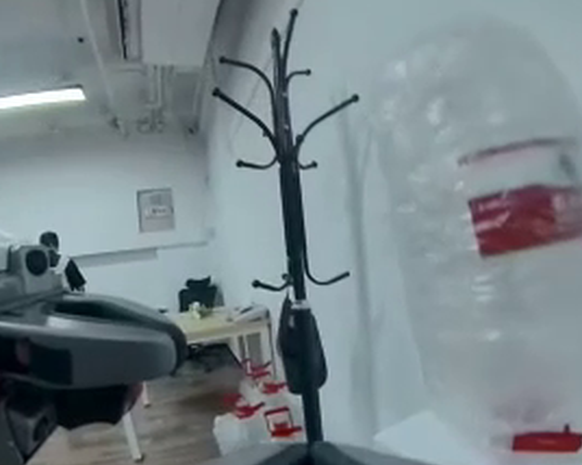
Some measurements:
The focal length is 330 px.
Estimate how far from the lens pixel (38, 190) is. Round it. Roughly 3.39 m.
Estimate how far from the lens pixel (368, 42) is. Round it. Roughly 0.91 m.
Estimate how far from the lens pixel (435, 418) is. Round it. Roughly 0.42 m.
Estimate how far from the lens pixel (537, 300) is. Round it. Roughly 0.29 m.
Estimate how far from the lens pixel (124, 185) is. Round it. Roughly 3.78 m.
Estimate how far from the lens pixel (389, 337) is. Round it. Roughly 0.90 m.
